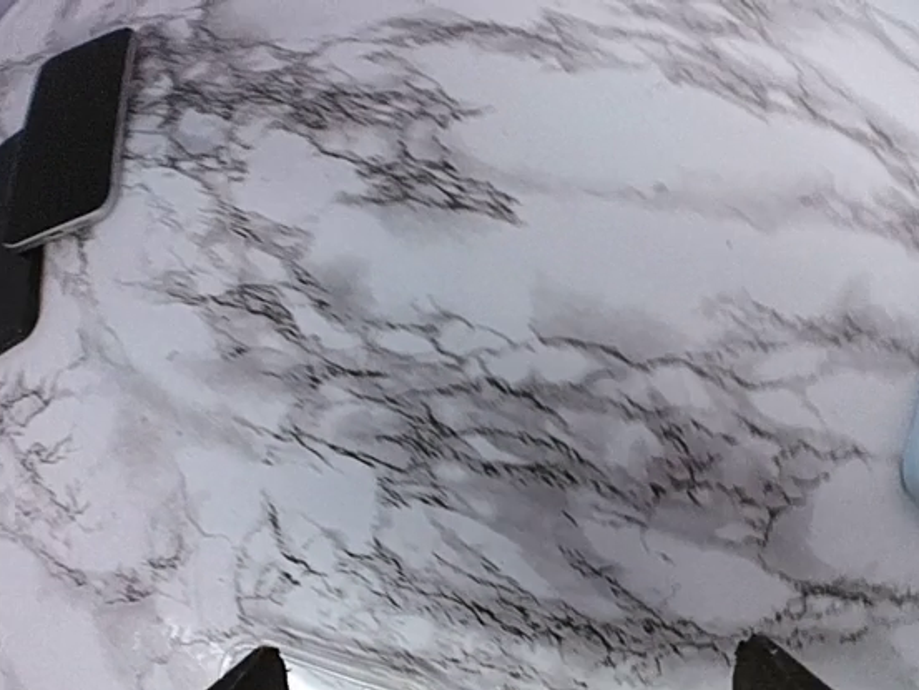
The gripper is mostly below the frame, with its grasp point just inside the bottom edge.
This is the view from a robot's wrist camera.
Input: If the gripper moves 1 inch in the direction it points, is it still short of the phone case at x=913, y=473, or not? Yes or no?
Output: Yes
Input: How far does the hand have to reach forward to get level with the dark phone at x=12, y=270 (inches)?
Output: 6.2 inches
Input: to point at the dark phone at x=12, y=270 how must the gripper move in left right and up down
Report lengths in inches.
Output: Left: 9.9 inches; up: 2.1 inches
